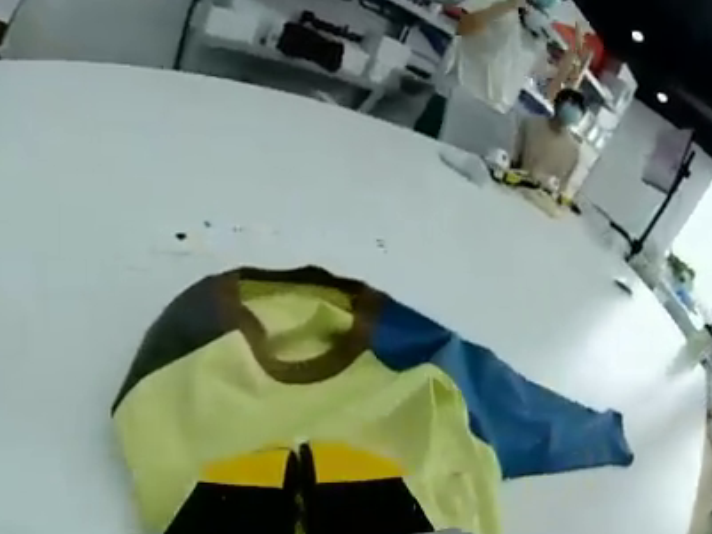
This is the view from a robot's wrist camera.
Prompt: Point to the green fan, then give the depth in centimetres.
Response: No green fan in view, so I can't say.

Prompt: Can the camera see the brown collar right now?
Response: yes

